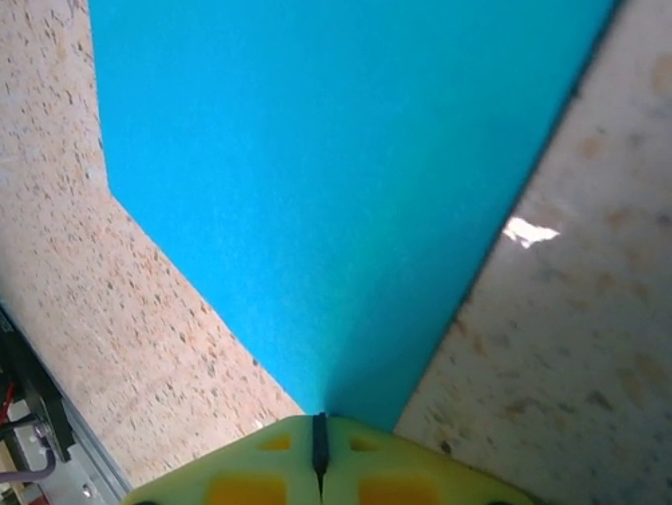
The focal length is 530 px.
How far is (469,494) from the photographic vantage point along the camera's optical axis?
6.4 centimetres

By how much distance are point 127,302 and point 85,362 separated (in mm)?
100

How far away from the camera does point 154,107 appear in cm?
10.1

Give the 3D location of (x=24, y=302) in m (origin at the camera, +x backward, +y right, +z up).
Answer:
(-0.299, -0.183, -0.029)

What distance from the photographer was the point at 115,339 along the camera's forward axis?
18.0 cm

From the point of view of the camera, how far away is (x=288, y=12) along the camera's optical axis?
0.219 ft

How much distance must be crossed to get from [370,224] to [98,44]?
8.0 cm

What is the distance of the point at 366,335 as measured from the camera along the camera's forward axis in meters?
0.078

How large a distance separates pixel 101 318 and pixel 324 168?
0.475ft

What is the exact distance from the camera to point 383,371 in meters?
0.078

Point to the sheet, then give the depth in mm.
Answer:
(352, 125), 65 mm

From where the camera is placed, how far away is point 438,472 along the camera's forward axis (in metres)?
0.070

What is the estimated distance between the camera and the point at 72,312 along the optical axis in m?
0.215

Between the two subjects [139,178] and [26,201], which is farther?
[26,201]

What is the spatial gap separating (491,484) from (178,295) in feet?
0.276

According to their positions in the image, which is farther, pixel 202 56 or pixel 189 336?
pixel 189 336

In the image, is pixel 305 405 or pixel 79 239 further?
pixel 79 239

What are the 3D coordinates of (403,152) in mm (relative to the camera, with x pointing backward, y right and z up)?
(-61, 8, 12)
